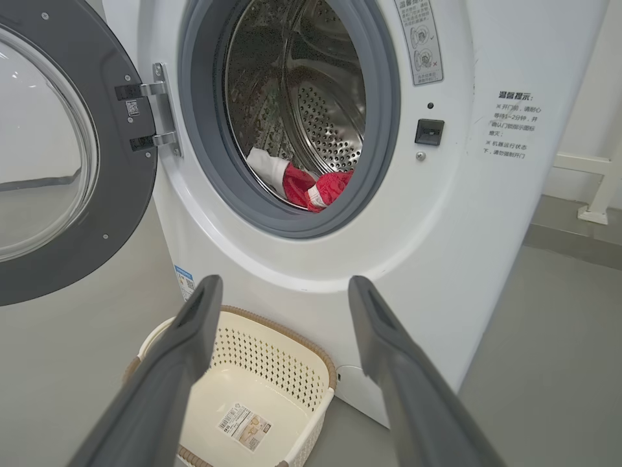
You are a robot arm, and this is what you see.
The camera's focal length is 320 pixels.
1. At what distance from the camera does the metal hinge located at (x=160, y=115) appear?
Somewhere near 45.6cm.
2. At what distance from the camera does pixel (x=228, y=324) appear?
Somewhere near 55.7cm.
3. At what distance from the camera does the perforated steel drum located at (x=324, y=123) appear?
Somewhere near 67.5cm.
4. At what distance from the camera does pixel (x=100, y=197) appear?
Somewhere near 42.9cm.
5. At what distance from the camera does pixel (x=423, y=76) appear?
Somewhere near 27.1cm.
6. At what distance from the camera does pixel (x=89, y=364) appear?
Somewhere near 57.8cm.
